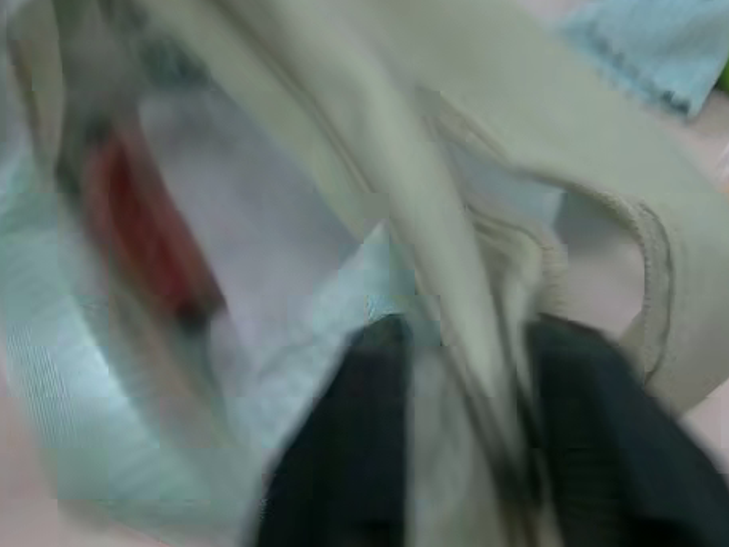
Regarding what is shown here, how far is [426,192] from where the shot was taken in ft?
0.321

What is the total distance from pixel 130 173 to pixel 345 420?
0.143 m

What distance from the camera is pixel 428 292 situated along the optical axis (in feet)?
0.306

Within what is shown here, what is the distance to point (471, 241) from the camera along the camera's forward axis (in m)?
0.094

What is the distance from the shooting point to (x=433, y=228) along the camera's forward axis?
0.095 meters

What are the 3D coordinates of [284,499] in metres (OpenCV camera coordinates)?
(-0.008, 0.023, 0.065)

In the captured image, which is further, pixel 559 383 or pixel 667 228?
pixel 667 228

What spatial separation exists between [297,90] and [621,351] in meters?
0.078

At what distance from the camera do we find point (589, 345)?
77mm

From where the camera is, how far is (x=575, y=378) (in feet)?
0.242

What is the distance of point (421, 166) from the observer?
3.96 inches

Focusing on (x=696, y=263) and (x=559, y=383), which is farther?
(x=696, y=263)

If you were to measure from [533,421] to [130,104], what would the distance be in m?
0.159

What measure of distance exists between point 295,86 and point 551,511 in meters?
0.087

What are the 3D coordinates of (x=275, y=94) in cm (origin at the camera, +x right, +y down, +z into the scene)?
(-1.7, -3.5, 12.6)

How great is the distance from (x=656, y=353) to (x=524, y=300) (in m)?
0.023

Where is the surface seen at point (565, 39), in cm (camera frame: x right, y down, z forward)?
(13.2, -15.5, 40.6)

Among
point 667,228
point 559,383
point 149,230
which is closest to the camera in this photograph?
point 559,383

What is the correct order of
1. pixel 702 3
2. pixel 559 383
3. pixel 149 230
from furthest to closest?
pixel 702 3
pixel 149 230
pixel 559 383

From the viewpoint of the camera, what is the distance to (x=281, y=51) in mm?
123

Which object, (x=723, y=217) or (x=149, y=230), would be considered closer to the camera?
(x=723, y=217)

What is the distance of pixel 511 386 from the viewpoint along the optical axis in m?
0.084
